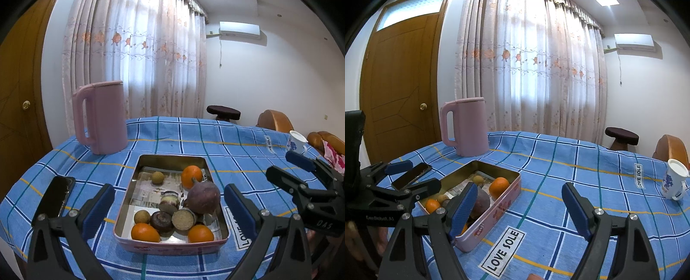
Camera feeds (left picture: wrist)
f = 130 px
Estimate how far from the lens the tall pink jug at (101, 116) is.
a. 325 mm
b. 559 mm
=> a
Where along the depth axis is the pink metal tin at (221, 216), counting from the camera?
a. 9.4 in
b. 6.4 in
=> b
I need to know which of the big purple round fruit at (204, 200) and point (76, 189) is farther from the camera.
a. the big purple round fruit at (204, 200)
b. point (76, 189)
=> b
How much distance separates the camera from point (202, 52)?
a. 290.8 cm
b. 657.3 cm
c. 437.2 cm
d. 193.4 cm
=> d
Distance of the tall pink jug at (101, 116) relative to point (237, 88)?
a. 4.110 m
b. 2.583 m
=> b
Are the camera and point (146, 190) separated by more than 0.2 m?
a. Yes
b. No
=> a
